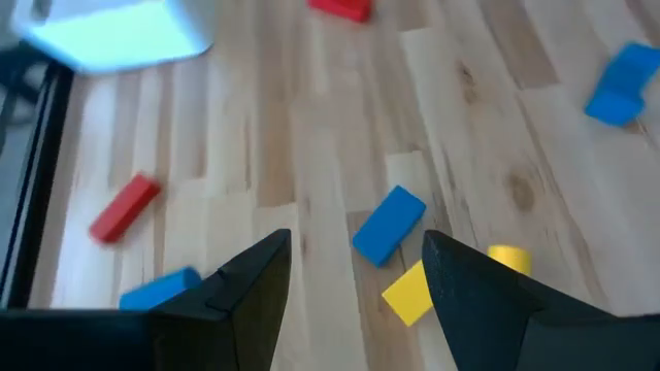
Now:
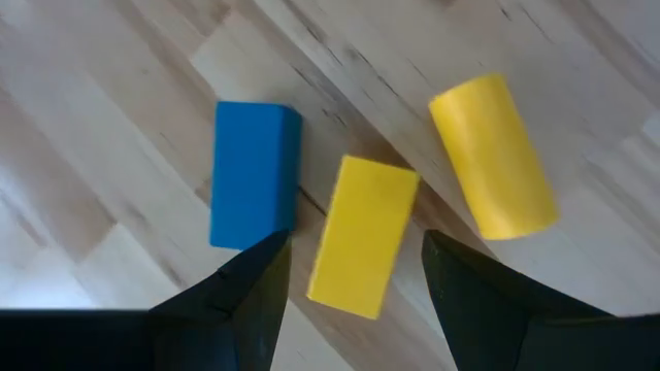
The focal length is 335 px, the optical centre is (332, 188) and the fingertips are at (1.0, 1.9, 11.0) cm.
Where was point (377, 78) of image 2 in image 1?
[469, 222]
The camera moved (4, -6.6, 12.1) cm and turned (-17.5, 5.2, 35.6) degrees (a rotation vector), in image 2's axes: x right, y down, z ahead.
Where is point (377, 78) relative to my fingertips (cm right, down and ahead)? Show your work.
Same point in image 1: (469, 222)
Lens distortion: small
Corrected for the turn = (469, 222) rotated by (17.5, -5.2, -35.6) degrees = (405, 46)
Parallax in y = 46 - 78 = -32 px
Pixels from centre = 46 - 188 = -142 px
Depth = (focal length × move down - pixels from centre × move ahead) / parallax = (335 × (-6.6) - (-142) × 12.1) / (-32) = (-2211 - (-1718.2)) / (-32) = -492.8 / (-32) = 15.4 cm
Right of the camera = (x - centre x) × depth / focal length = (377 - 332) × 15.4 / 335 = 2.1 cm
Down from the camera = (y - centre y) × depth / focal length = (78 - 188) × 15.4 / 335 = -5.1 cm
From the fingertips = (right, down, depth) - fingertips = (2.1, -5.1, 15.4) - (1.0, 1.9, 11.0) = (1.1, -7.0, 4.4) cm
Is that point where the fingertips would close? no
